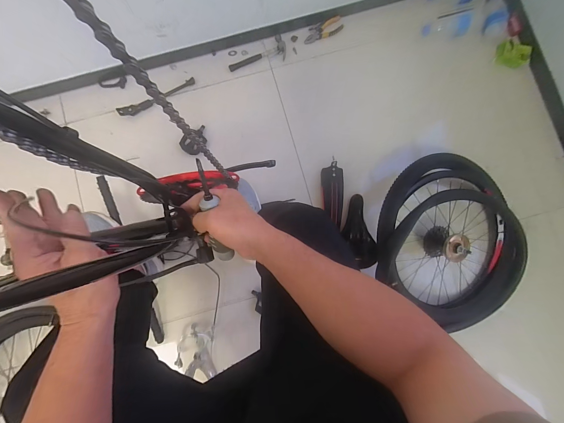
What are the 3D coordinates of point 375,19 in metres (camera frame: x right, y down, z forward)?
(0.336, -0.692, 0.920)

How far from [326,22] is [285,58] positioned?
7.77 inches

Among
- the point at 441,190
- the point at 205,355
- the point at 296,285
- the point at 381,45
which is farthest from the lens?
the point at 381,45

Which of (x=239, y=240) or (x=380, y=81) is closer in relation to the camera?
(x=239, y=240)

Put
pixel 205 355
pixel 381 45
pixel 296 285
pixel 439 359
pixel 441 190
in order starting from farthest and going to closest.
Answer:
pixel 381 45 > pixel 205 355 > pixel 441 190 > pixel 296 285 > pixel 439 359

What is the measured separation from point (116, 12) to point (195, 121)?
358mm

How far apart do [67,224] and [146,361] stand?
0.30 metres

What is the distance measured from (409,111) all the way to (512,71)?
0.30 metres

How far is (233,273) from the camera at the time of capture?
2.921 feet

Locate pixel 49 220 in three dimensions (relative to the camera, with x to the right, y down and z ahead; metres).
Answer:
(-0.282, 0.010, 0.309)

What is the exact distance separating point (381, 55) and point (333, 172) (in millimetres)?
494

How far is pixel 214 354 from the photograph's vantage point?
0.85 meters

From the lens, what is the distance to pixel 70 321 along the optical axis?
261 millimetres

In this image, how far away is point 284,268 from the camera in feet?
1.04

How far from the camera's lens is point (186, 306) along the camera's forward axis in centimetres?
88.4

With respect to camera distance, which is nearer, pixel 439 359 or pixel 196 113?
pixel 439 359

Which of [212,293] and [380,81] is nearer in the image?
[212,293]

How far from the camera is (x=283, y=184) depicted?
2.904 ft

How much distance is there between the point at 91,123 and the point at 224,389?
999 mm

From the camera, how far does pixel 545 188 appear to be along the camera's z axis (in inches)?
29.92

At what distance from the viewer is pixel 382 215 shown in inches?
28.47

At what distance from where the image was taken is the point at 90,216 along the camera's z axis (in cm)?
69.9

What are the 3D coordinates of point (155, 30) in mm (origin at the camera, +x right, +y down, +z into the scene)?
(-410, -584, 824)
